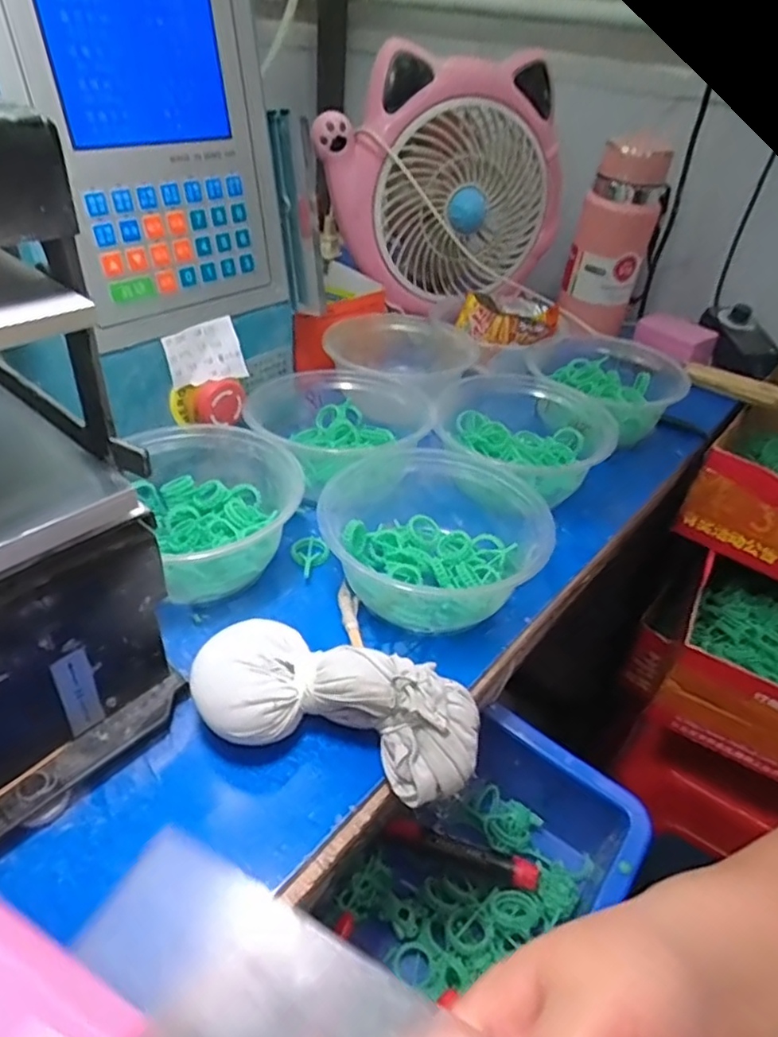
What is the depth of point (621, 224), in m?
0.624
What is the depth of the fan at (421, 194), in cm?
62.3
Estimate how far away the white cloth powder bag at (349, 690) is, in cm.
31.2
